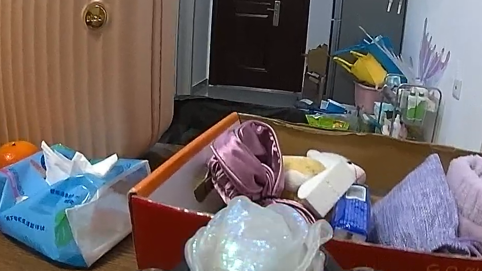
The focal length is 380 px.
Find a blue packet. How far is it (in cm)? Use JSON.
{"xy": [355, 211], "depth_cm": 25.9}
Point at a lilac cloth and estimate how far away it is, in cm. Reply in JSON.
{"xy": [418, 209], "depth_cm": 26.2}
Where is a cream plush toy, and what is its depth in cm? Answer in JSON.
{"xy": [327, 173], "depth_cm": 28.1}
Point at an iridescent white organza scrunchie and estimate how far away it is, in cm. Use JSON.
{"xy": [256, 265], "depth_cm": 10.7}
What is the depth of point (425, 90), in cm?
177.2
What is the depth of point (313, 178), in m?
0.290
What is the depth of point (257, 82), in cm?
465.9
